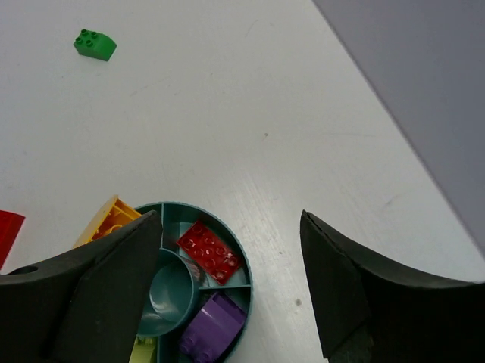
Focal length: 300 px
If both were the same real size, which would look smaller in the photo: the lime green brick seen at x=93, y=44 or the purple brick seen at x=220, y=321? -> The lime green brick.
If the lime green brick seen at x=93, y=44 is handed over to where the purple brick seen at x=220, y=321 sits, which way does it travel in the image, right or left? -> Right.
Leaving out the nearer of the lime green brick seen at x=93, y=44 and the purple brick seen at x=220, y=321 to the camera, is the purple brick seen at x=220, y=321 the one left? -> No.
If a scanner read the photo column by column starting from the left, which would it reach first: the lime green brick seen at x=93, y=44 or the purple brick seen at x=220, y=321? -> The lime green brick.
If you rotated this photo by 180 degrees, would the lime green brick seen at x=93, y=44 be the higher of the two, compared with the purple brick seen at x=220, y=321? -> No.
